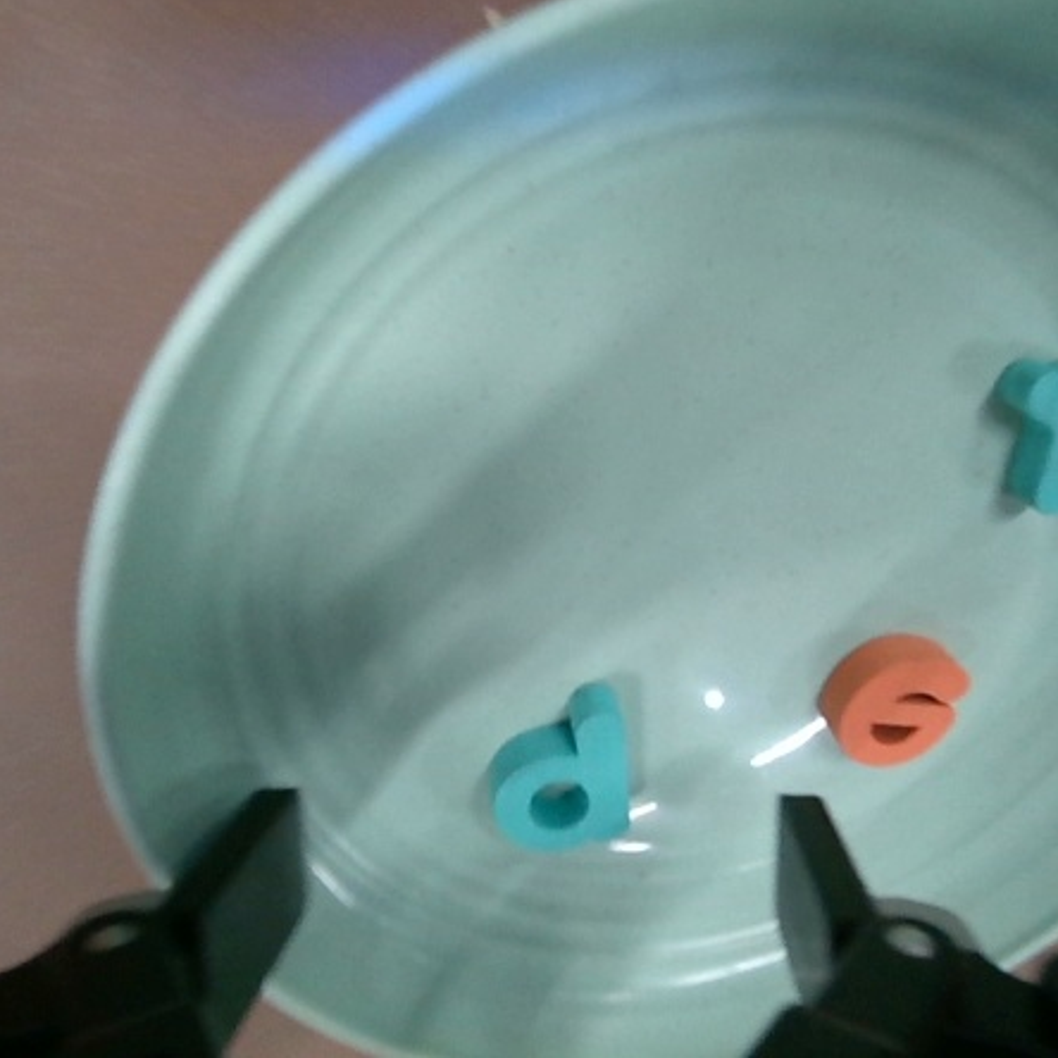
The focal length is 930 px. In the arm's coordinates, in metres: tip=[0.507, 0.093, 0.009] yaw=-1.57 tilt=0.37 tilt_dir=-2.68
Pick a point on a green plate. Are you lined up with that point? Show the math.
Green plate: pixel (589, 377)
Going straight down, the gripper lands at: (548, 825)
Gap right in the image ≈ 0.010 m
Gap up in the image ≈ 0.081 m
Image right, in the arm's axes = (cos(yaw), sin(yaw)) = (cos(-1.57), sin(-1.57)) = (0.001, -1.000)
Image up, in the arm's axes = (-sin(yaw), cos(yaw)) = (1.000, 0.001)
Move = gap right × image right + gap up × image up = 0.010 × (0.001, -1.000) + 0.081 × (1.000, 0.001) = (0.081, -0.010) m
New position = tip + move = (0.507, 0.093) + (0.081, -0.010) = (0.588, 0.083) m
Distance to move = √(0.081² + (-0.010)²) = 0.082 m
Lined up (within 0.02 m)? 0.082 ≥ 0.02, so no
